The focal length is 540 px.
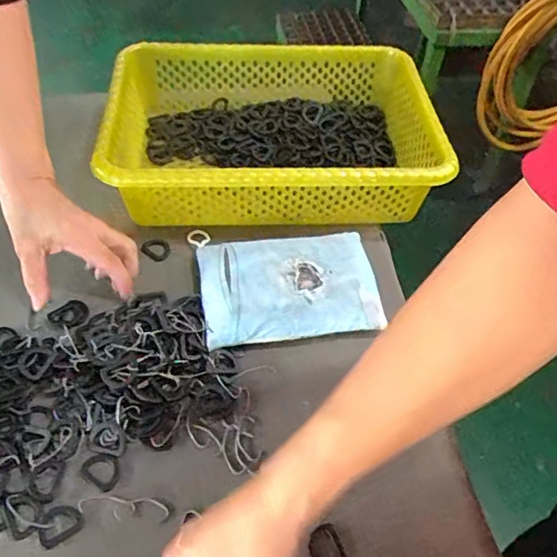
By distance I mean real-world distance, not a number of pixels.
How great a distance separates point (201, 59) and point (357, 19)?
1.471 m

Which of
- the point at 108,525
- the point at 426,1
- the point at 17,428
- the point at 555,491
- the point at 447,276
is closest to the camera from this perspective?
the point at 447,276

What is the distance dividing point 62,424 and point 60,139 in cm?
34.7

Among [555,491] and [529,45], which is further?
[529,45]

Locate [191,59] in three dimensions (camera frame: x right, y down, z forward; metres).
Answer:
(-0.108, -0.271, 0.667)

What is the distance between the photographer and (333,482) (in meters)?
0.283

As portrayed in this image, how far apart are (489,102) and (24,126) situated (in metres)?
1.162

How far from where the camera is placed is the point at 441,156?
1.827 ft

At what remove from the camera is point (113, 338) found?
0.455 meters

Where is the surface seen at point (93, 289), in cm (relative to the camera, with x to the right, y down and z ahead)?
(-18.1, 1.1, 52.5)

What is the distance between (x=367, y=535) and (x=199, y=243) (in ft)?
1.026

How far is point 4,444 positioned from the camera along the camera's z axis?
1.340 ft

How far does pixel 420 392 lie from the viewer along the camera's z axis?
272mm

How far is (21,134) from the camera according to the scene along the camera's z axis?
0.497 metres

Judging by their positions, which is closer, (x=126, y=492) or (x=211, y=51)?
(x=126, y=492)

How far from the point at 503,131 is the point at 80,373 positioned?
4.305ft

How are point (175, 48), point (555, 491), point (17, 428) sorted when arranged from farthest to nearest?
1. point (175, 48)
2. point (555, 491)
3. point (17, 428)

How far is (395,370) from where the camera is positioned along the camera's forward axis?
0.920ft

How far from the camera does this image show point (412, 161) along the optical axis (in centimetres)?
61.8

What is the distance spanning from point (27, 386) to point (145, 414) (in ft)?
0.335

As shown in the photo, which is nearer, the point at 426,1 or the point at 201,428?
the point at 201,428

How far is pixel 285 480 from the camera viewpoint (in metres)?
0.284

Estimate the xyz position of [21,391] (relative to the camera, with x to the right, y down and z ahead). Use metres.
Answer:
(-0.209, 0.092, 0.436)
